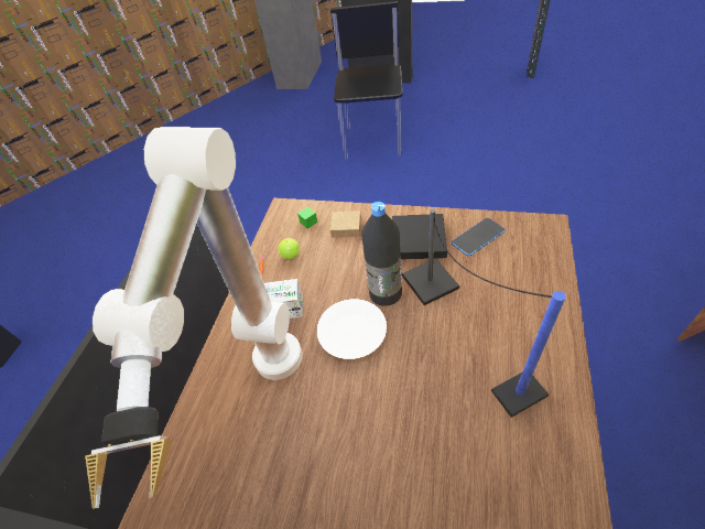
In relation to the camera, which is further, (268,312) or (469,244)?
(469,244)

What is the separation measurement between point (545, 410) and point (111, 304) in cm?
86.1

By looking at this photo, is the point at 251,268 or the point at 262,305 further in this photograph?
the point at 262,305

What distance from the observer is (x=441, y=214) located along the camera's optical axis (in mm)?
1323

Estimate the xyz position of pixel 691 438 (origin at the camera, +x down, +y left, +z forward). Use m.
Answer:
(0.680, -1.327, 1.739)

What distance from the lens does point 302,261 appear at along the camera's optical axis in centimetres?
130.0

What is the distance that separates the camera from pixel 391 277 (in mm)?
1081

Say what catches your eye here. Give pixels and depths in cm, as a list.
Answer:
- box [420, 236]: 127.4 cm
- plate [351, 328]: 112.7 cm
- bottle [382, 257]: 102.0 cm

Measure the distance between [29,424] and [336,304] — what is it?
71.7 centimetres

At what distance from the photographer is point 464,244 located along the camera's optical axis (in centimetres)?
126.5

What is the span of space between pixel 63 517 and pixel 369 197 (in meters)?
2.240

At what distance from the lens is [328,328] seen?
1128mm

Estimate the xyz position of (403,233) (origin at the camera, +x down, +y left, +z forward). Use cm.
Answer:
(-9.1, -14.9, 129.0)

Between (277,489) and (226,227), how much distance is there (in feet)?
1.798

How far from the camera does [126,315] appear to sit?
0.661 m

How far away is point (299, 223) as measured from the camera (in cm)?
140.9

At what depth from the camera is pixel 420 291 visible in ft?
3.824

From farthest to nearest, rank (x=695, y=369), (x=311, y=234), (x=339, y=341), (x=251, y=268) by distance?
(x=695, y=369) → (x=311, y=234) → (x=339, y=341) → (x=251, y=268)
